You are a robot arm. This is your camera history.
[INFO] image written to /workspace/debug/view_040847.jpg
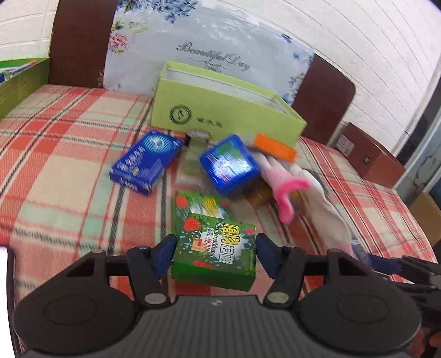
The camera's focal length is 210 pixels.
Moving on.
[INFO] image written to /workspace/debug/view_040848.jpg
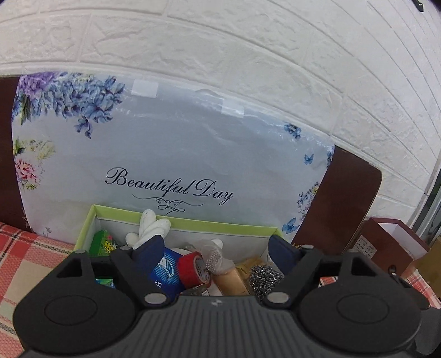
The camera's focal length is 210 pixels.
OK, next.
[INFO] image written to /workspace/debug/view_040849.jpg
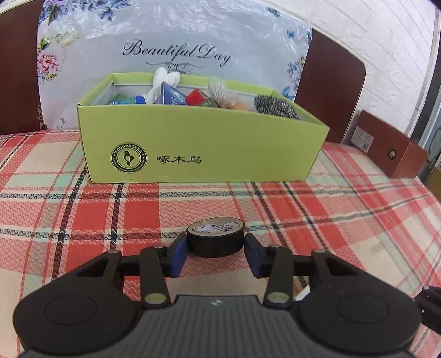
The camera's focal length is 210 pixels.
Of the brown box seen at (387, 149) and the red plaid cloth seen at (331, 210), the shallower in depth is the red plaid cloth.
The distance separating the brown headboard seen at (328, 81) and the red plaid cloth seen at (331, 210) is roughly 30 cm.
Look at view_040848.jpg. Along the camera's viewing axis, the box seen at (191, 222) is 27 cm out.
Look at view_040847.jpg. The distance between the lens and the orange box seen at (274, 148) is 26 cm.
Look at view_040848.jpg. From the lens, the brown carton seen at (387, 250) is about 36 cm away.
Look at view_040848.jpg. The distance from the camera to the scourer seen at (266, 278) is 21 cm.
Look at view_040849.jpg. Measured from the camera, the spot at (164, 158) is 20 cm away.
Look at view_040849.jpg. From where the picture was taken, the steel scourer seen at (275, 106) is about 24 cm away.
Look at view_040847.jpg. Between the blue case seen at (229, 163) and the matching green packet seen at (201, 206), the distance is 6 cm.
